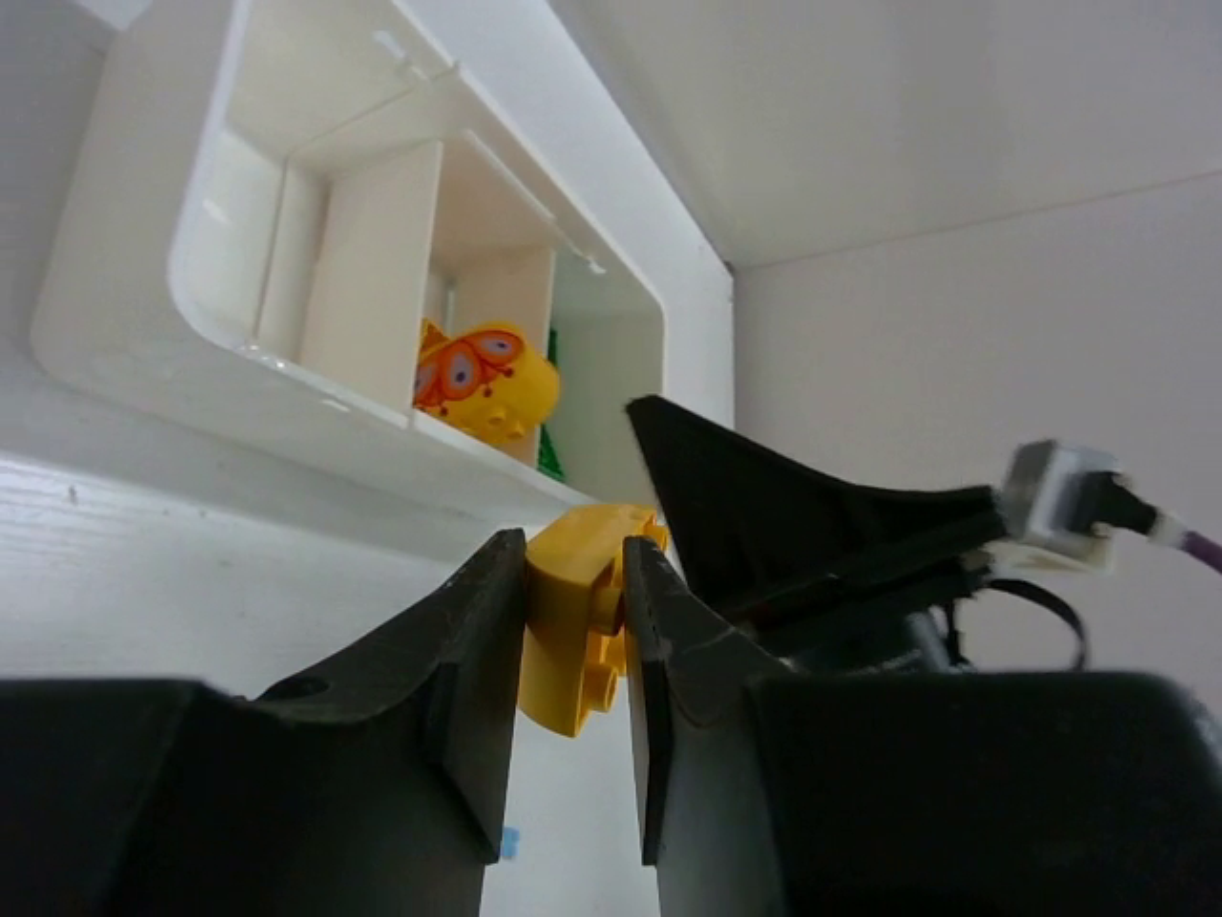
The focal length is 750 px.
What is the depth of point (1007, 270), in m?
0.804
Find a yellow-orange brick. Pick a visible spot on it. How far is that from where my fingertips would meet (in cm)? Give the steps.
Where the fingertips would meet: at (585, 551), depth ≈ 14.9 cm
Yellow-orange brick: at (568, 650), depth ≈ 14.0 cm
Forward = object depth - fingertip depth = 14.0 - 14.9 = -0.9 cm
Right of the fingertips ≈ -0.3 cm
Down from the fingertips ≈ 1.8 cm
Distance = sqrt(forward^2 + right^2 + down^2) = sqrt((-0.9)^2 + (-0.3)^2 + 1.8^2) = 2.0 cm
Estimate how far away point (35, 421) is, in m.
0.222
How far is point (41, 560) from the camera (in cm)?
22.0
